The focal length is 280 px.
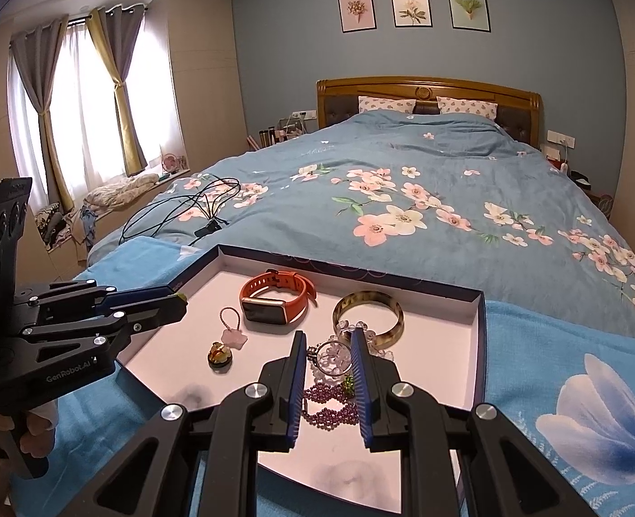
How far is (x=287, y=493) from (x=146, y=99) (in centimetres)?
281.5

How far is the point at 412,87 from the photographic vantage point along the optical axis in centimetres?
168.3

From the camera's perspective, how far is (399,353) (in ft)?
0.659

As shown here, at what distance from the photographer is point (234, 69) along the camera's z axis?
2.280 metres

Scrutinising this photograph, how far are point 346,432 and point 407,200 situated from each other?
20.59 inches

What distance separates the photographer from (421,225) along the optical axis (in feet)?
1.606

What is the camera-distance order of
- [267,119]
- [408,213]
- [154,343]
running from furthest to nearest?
[267,119] > [408,213] > [154,343]

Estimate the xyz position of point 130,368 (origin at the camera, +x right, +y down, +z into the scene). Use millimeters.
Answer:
(-180, 102, 204)

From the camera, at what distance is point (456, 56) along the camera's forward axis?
4.713 ft

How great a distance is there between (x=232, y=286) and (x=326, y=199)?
333 mm

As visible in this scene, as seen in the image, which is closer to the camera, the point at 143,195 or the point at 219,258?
the point at 219,258

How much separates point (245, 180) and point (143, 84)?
1.982 m

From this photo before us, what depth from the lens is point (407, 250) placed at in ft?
1.418

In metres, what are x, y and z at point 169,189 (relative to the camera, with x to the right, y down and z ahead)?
(-0.633, -0.300, 1.040)

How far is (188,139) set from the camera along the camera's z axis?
2.120m

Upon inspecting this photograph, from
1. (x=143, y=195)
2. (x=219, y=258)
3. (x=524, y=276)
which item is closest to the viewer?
(x=219, y=258)

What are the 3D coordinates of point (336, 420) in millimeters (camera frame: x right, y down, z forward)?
(12, 106, 159)

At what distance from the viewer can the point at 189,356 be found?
218mm

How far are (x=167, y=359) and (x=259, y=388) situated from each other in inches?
7.56

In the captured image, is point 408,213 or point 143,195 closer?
point 408,213

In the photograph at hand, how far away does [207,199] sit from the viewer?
879 millimetres

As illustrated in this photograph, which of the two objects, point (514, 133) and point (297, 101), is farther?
point (297, 101)

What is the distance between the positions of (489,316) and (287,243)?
0.362 metres
